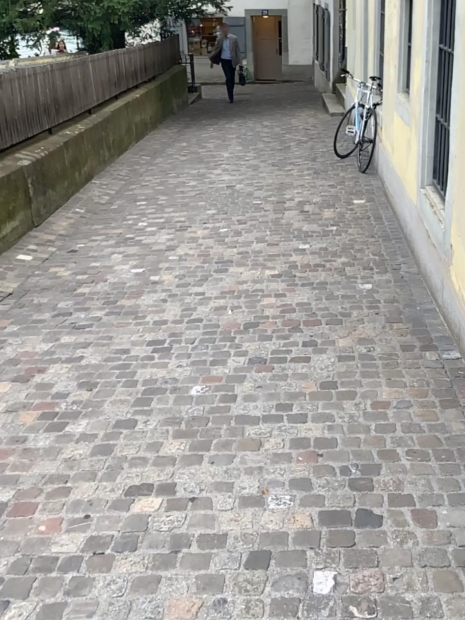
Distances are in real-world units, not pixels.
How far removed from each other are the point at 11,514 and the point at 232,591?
2.89 feet

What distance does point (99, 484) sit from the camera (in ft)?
9.32

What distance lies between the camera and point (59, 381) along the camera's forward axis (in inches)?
147

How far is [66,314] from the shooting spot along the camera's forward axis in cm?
460

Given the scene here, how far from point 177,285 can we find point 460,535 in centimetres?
295

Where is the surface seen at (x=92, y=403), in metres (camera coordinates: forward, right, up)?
(3.48, -0.61, -0.41)

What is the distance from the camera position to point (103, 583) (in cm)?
233

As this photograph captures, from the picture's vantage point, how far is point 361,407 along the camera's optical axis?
3.25 metres

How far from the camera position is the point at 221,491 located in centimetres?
274

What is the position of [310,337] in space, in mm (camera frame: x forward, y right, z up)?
(4027, 398, -139)

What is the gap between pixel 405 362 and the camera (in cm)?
362

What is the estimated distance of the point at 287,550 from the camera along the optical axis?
7.85 feet

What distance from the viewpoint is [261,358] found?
381 cm

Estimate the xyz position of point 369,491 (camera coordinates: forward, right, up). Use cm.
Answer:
(265, 46, -61)
